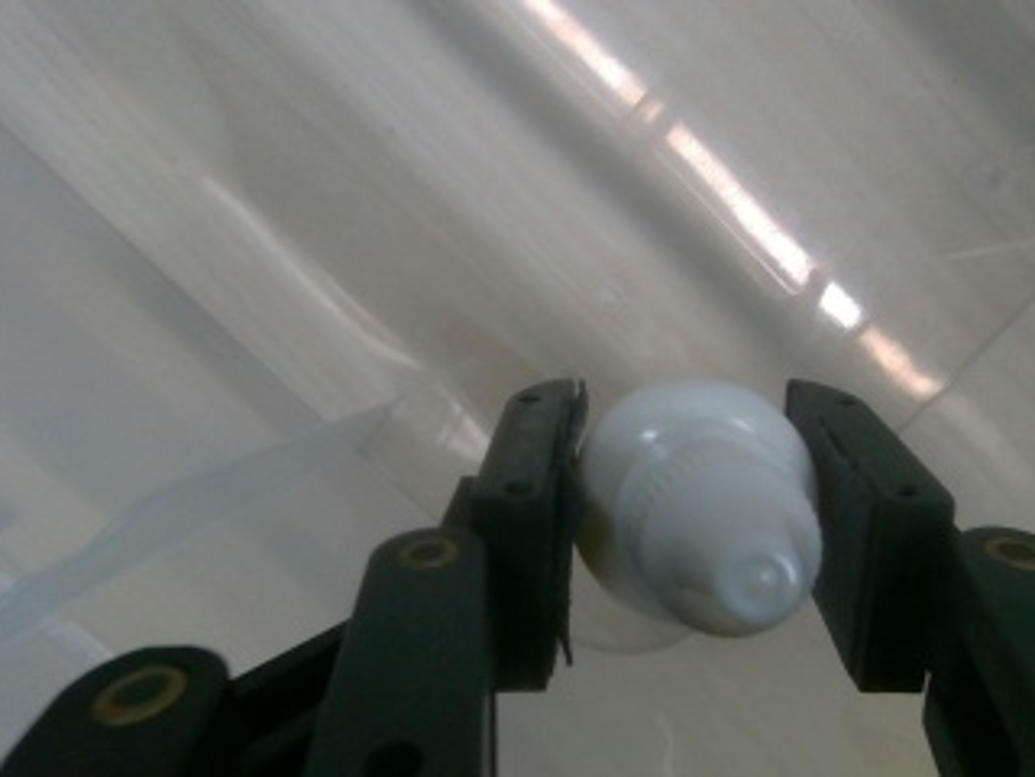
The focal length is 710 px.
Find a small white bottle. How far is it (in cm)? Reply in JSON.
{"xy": [697, 474], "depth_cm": 7.5}
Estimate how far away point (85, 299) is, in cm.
16.7
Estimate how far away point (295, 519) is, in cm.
17.5
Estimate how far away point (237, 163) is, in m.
0.162
